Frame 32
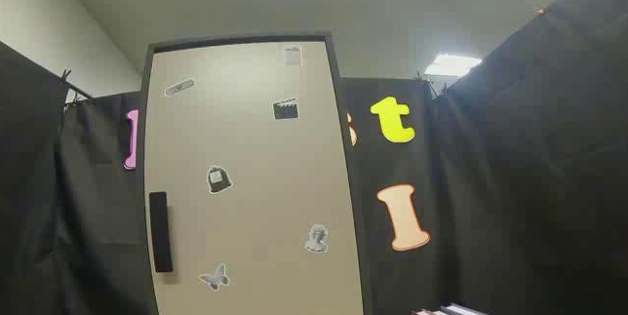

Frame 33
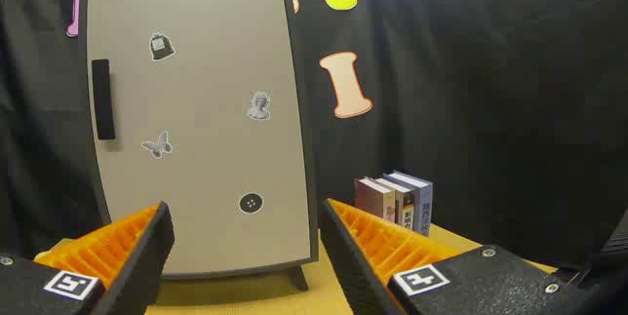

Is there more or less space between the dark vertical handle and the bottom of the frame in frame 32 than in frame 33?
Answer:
Less.
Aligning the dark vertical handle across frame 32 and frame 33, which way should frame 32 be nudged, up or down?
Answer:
Up.
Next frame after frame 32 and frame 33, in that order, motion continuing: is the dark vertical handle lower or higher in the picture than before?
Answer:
Higher.
